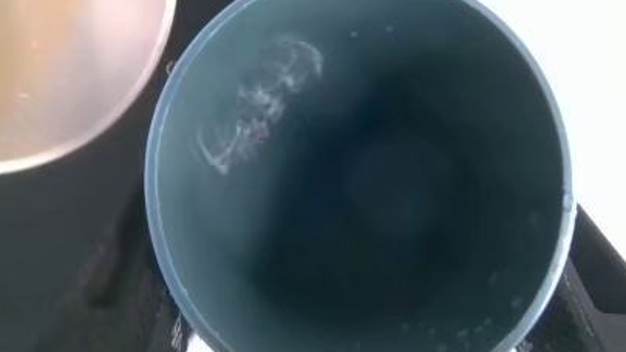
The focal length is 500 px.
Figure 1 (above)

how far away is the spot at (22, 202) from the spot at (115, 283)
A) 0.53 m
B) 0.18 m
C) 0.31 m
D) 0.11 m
B
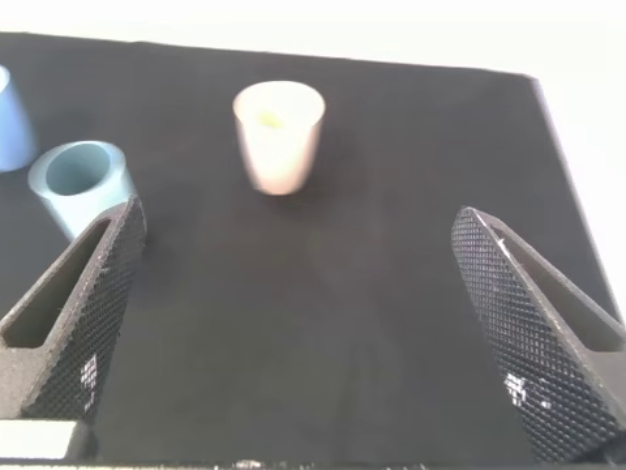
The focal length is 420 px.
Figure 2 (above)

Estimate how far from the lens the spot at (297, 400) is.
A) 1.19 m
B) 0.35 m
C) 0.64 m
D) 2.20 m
B
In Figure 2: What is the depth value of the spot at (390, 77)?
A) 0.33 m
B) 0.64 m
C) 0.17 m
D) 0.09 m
B
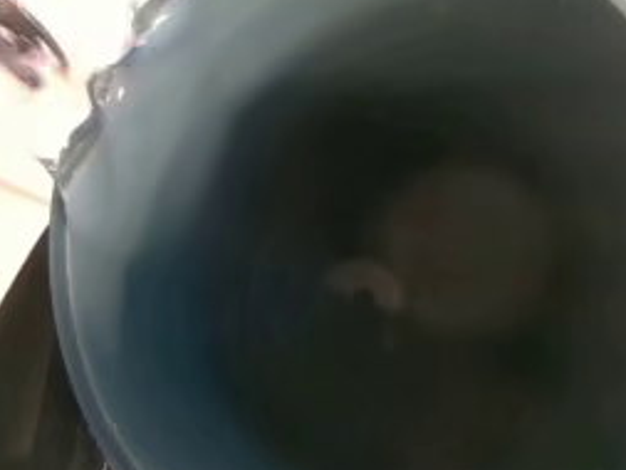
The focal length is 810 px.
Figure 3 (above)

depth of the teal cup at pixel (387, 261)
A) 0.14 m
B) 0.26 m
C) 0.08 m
A
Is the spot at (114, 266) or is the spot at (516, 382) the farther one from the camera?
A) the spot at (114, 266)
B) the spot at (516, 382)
B
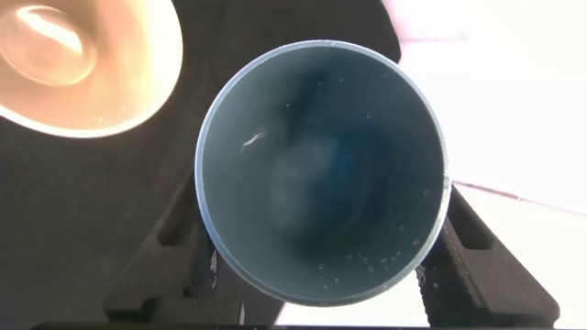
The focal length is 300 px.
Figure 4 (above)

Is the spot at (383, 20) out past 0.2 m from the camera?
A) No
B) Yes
B
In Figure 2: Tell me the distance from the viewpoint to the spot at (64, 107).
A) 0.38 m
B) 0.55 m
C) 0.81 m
B
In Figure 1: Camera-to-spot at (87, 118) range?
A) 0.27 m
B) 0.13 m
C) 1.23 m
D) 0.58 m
B
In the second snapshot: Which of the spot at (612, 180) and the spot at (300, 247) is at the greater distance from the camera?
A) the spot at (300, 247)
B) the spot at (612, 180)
B
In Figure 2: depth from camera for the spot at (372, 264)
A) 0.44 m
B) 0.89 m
A
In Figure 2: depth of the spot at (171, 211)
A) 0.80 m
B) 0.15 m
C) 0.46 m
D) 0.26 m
C
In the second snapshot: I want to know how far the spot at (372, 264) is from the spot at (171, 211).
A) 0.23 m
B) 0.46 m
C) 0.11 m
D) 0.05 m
A
